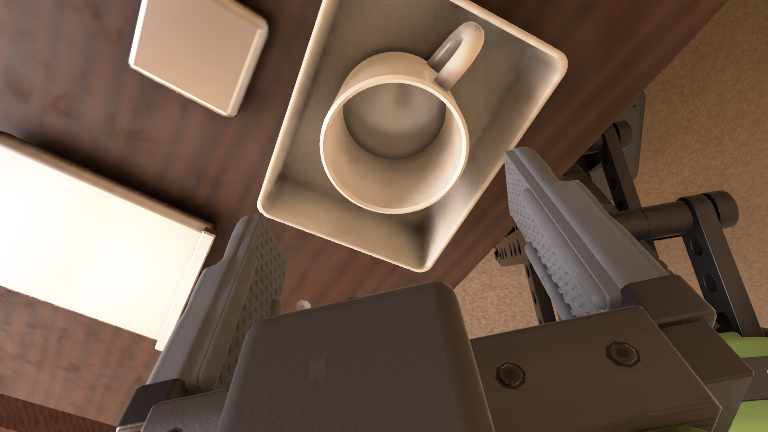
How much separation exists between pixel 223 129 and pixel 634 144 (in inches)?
38.11

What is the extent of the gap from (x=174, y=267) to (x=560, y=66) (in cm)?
35.4

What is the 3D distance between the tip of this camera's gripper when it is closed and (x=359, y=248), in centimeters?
14.5

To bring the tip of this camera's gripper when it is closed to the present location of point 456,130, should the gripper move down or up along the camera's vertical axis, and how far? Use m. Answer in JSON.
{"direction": "up", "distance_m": 0.052}

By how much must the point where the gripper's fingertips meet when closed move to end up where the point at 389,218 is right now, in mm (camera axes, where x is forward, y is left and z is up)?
(189, -3, -4)

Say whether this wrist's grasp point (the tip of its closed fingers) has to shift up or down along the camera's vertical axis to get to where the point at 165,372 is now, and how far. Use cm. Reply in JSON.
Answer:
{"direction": "down", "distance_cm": 4.1}

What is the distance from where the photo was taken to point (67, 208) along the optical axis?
0.333 metres

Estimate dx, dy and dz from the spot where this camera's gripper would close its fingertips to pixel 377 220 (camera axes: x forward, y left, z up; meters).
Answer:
(0.180, 0.007, -0.006)

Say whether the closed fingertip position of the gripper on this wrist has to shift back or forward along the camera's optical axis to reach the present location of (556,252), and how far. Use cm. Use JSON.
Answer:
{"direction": "back", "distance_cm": 5.6}

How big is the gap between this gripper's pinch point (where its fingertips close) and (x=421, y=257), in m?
0.169

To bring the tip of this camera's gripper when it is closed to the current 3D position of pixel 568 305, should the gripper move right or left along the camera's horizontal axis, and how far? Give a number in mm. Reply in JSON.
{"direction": "right", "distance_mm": 50}

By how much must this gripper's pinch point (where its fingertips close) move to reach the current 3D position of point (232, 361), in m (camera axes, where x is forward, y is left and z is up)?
(-0.048, 0.044, -0.043)

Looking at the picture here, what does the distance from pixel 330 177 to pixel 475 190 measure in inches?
4.02

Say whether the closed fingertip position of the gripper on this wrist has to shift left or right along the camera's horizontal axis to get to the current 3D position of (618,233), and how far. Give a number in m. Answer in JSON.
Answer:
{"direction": "right", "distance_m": 0.056}

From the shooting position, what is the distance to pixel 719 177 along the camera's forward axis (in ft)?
4.119

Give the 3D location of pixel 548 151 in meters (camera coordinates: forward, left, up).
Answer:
(0.316, -0.132, 0.052)

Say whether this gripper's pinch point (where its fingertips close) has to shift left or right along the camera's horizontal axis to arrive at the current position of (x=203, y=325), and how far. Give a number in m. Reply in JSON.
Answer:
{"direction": "left", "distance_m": 0.051}

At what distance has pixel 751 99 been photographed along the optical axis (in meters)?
1.119

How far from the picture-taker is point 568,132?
0.307 m

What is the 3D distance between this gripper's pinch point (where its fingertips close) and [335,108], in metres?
0.088
